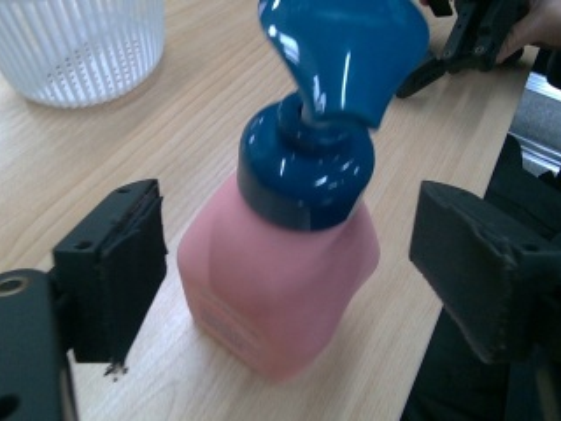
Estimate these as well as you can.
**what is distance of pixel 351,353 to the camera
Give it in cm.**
20.0 centimetres

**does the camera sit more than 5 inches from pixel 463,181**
yes

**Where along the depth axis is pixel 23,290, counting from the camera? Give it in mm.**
66 millimetres

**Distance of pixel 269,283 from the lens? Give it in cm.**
12.6 centimetres

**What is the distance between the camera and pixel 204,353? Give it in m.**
0.192 metres

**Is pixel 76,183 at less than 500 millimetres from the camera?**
yes

